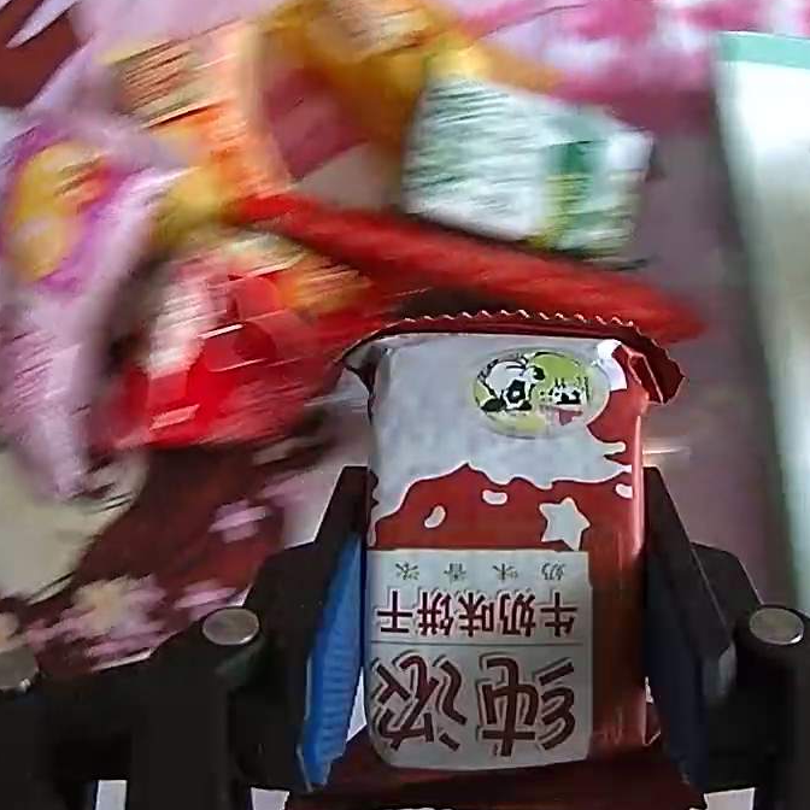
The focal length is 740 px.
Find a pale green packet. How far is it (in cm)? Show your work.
Position in the image: (506, 164)
Edges: (409, 138), (638, 198)
Size in the image = √((638 - 409)² + (198 - 138)²) = 237 px
Real size ≈ 6.8 cm
Depth = focal length × real size / size in the image = 740 × 6.8 / 237 = 21.2 cm
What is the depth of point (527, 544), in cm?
9.6
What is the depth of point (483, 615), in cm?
9.3
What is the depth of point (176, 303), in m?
0.16
